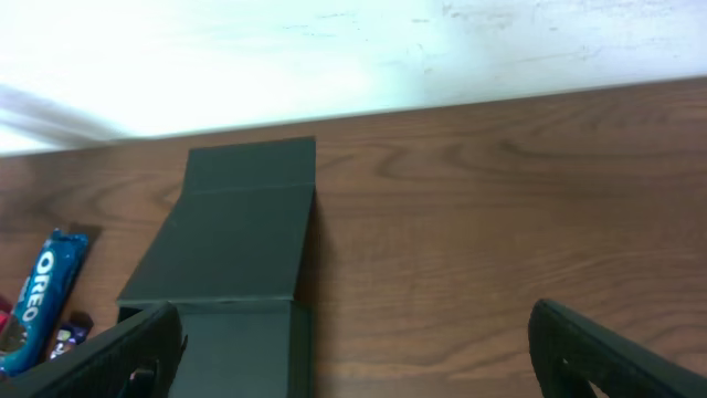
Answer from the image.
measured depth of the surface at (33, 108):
21 inches
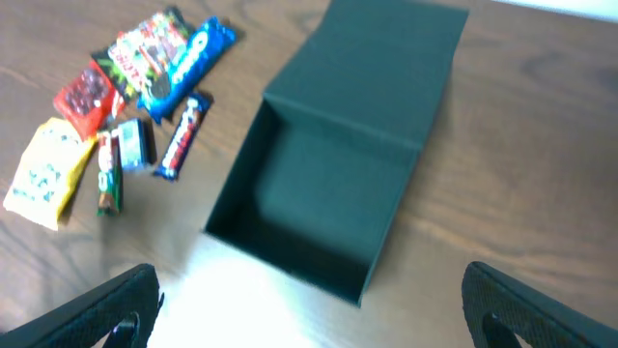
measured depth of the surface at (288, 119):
17 inches
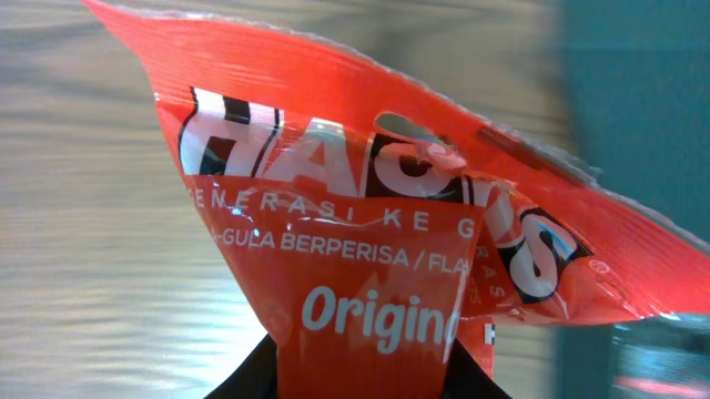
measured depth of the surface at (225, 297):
11 inches
